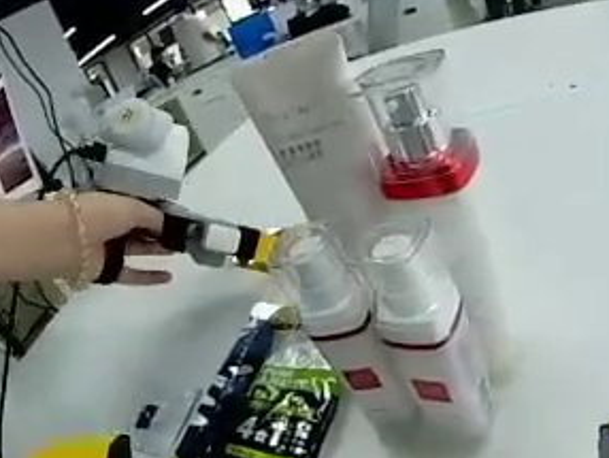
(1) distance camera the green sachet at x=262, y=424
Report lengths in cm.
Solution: About 26.3 cm.
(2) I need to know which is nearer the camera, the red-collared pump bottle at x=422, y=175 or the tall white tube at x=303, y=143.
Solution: The red-collared pump bottle.
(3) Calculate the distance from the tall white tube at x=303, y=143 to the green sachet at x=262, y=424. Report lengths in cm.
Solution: About 17.3 cm.
